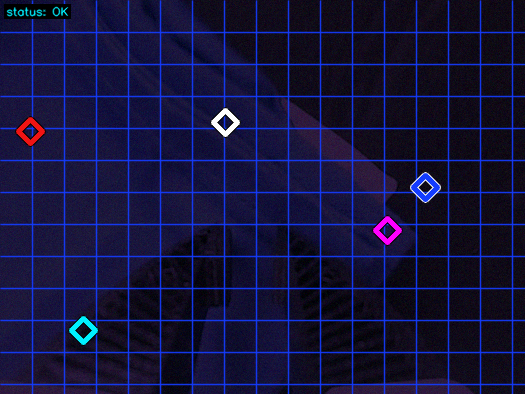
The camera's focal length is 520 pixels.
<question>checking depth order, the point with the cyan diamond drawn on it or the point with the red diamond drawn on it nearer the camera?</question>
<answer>The point with the cyan diamond drawn on it.</answer>
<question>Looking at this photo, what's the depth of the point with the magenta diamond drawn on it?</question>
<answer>5.7 in.</answer>
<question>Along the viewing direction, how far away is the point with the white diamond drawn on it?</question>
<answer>6.0 in.</answer>
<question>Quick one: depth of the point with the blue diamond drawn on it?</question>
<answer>6.5 in.</answer>
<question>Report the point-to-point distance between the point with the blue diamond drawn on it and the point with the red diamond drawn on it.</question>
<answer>5.0 in.</answer>
